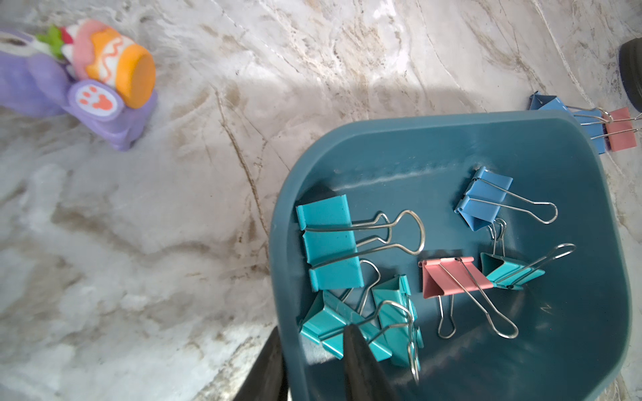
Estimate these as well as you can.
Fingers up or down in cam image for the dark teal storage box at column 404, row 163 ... Up
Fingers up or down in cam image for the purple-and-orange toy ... Up
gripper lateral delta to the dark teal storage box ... 5.8 centimetres right
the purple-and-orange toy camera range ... 8.6 centimetres
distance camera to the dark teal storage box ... 15.1 centimetres
